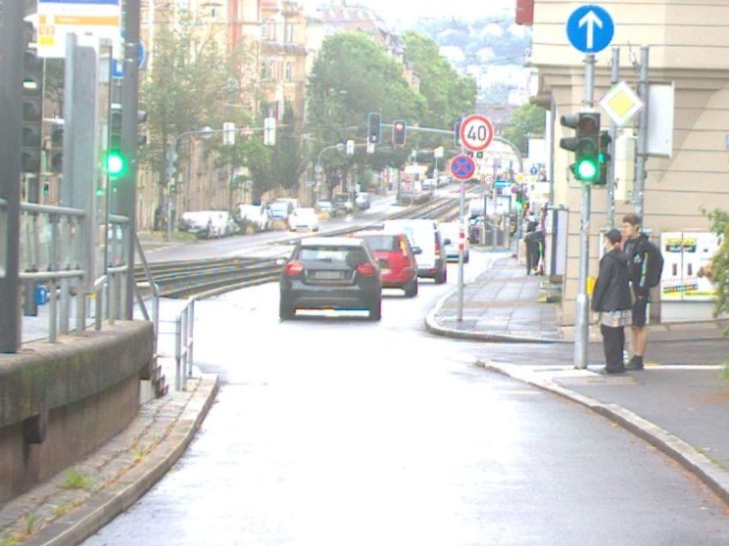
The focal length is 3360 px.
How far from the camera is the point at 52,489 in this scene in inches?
779

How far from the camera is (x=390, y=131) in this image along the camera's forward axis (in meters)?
53.7

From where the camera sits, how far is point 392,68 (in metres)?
53.6

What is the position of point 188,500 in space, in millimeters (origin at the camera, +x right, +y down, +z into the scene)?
(-1095, 1410, 20964)

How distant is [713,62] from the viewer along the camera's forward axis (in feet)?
167

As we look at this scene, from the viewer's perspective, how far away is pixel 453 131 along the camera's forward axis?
53551mm

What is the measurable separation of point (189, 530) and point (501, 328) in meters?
32.1

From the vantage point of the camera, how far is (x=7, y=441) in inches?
709

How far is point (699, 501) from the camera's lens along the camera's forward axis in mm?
21395

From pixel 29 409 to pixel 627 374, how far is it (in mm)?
20719

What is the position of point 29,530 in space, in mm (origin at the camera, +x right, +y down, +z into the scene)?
(-1621, 1242, 16351)

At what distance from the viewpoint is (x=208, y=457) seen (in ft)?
80.7

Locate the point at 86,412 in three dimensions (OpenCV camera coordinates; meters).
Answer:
(-1.78, 0.89, 21.64)

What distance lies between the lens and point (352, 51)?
176 ft
